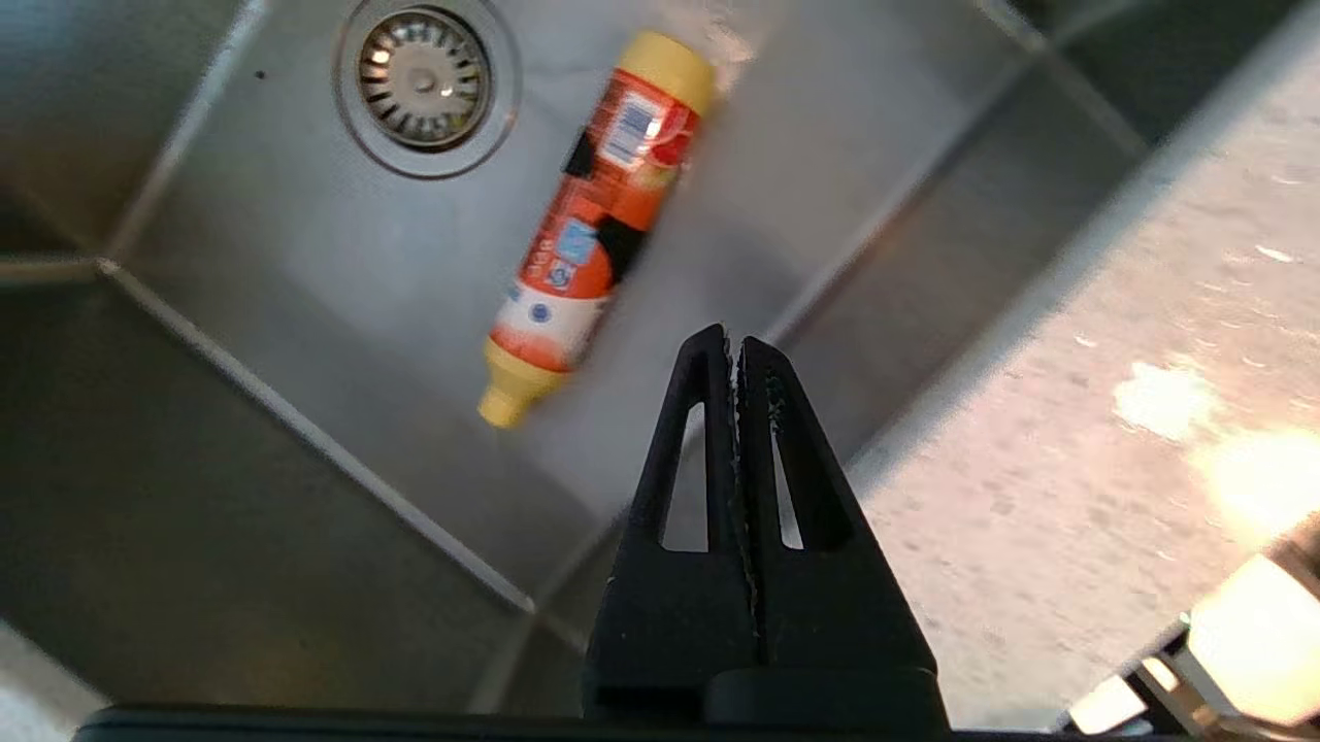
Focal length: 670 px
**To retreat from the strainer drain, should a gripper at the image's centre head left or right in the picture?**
right

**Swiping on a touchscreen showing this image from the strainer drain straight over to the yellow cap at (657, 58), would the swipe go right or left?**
right

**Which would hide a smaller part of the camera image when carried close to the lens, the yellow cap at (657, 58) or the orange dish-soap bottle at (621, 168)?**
the yellow cap

